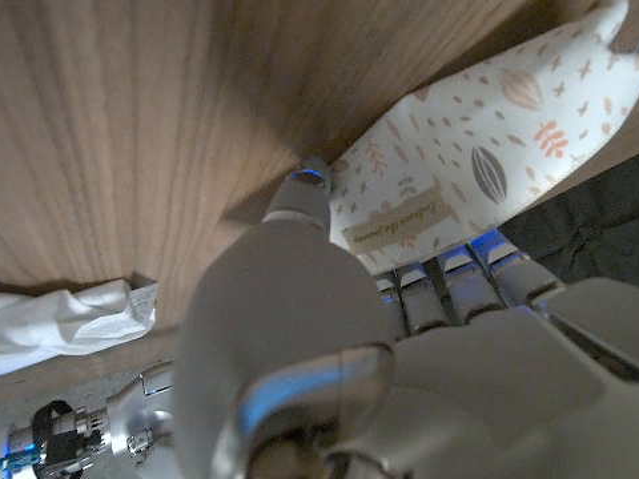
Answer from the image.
how far pixel (144, 410) from pixel (366, 88)
(in centimetres) No need to be exact. Say it as you would aloud. Answer: Forty-six centimetres
Give me the range from the camera to pixel (204, 37). (in centimetres) No need to be exact. Say it as you would aloud. Answer: Nine centimetres
In the actual world, pixel (204, 37) is how far from pixel (140, 116) in centimetres? No need to be exact. Say it as you would aloud. Answer: Four centimetres
What's nearer the camera in this picture, pixel (366, 88) or pixel (615, 213)? Answer: Pixel (366, 88)
Quick check: how far is pixel (615, 213) from pixel (21, 278) in centimetres? No need to be exact. Say it as you would aloud. Answer: Sixty-two centimetres
Which would the camera see as farther away: pixel (21, 278) or pixel (144, 410)? Answer: Pixel (144, 410)
